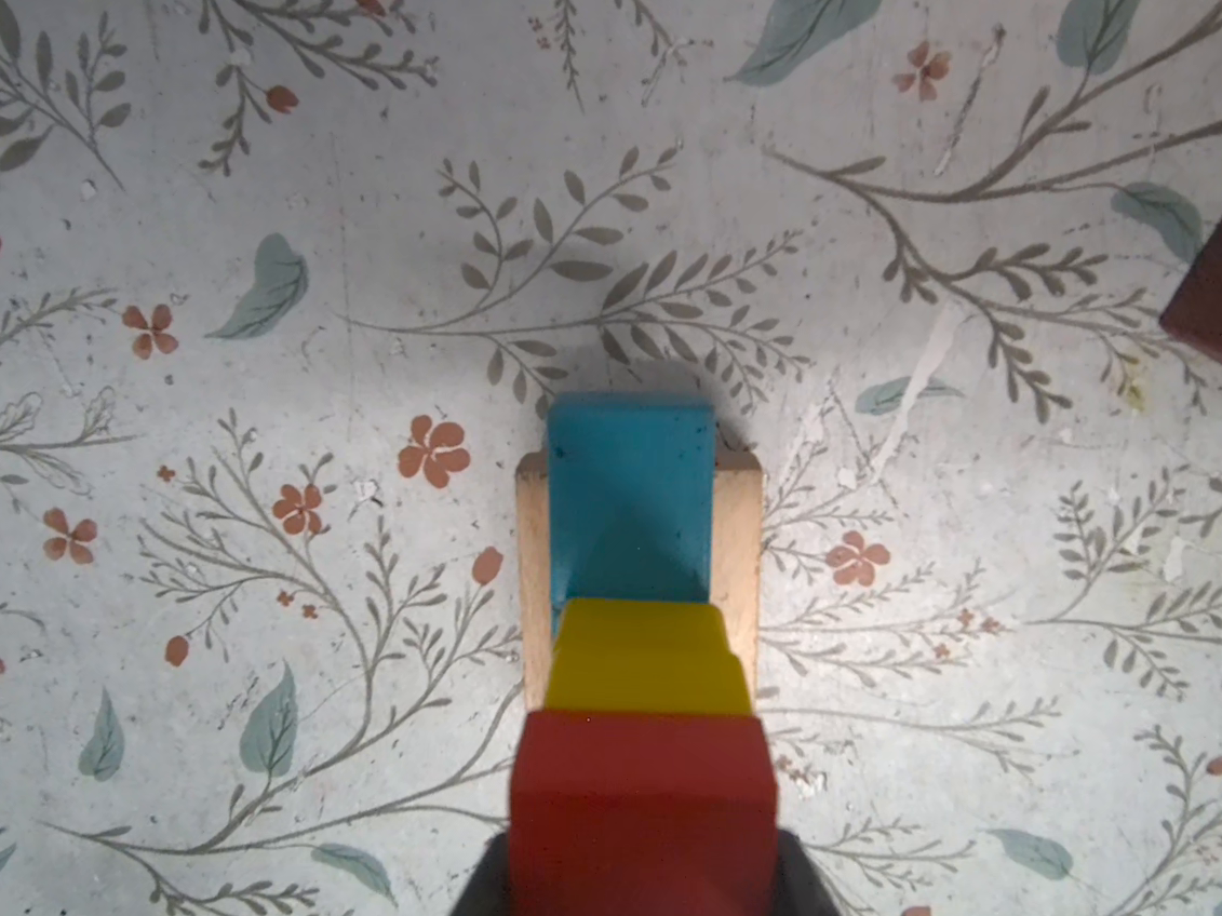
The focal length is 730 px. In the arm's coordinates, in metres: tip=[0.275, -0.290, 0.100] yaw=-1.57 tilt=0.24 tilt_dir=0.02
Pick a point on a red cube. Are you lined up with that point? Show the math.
Red cube: at (643, 797)
Where the gripper would land: (634, 880)
Gap right in the image ≈ 0.001 m
Gap up in the image ≈ 0.019 m
Image right, in the arm's axes = (cos(yaw), sin(yaw)) = (cos(-1.57), sin(-1.57)) = (0.001, -1.000)
Image up, in the arm's axes = (-sin(yaw), cos(yaw)) = (1.000, 0.001)
Move = gap right · image right + gap up · image up = 0.001 · (0.001, -1.000) + 0.019 · (1.000, 0.001) = (0.019, -0.001) m
Goal = tip + move = (0.275, -0.290) + (0.019, -0.001) = (0.294, -0.291) m
Distance to move = √(0.019² + (-0.001)²) = 0.019 m
Lined up (within 0.02 m)? 0.019 < 0.02, so yes
